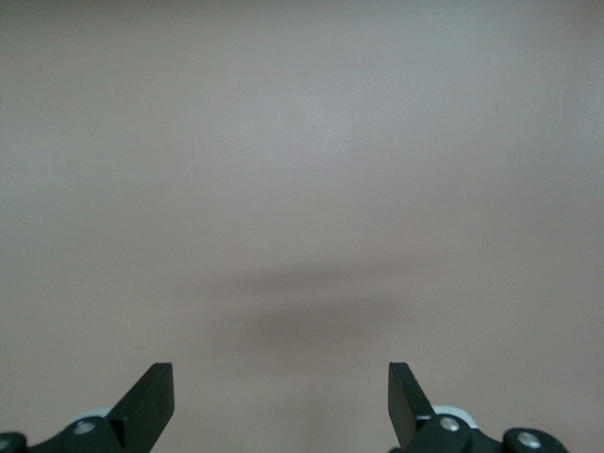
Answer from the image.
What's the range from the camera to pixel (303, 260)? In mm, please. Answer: 611
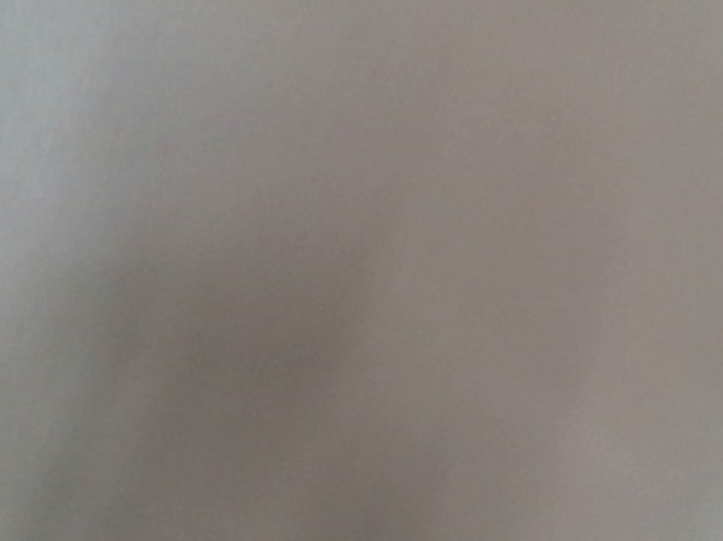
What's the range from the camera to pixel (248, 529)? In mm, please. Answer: 329
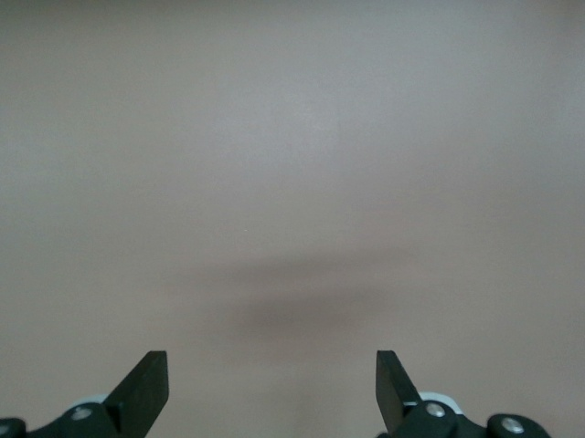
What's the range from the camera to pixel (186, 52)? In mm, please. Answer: 569
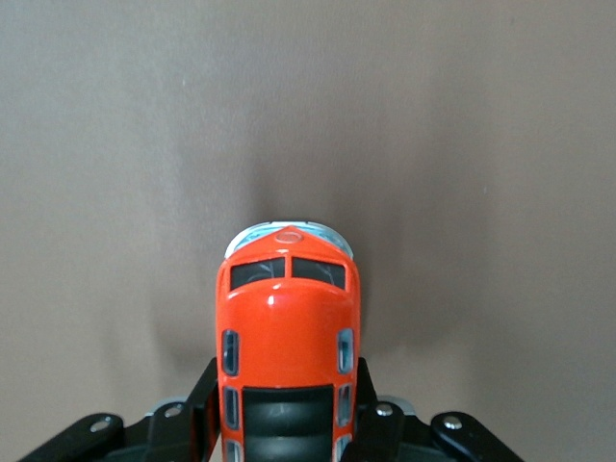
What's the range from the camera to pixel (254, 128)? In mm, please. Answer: 147
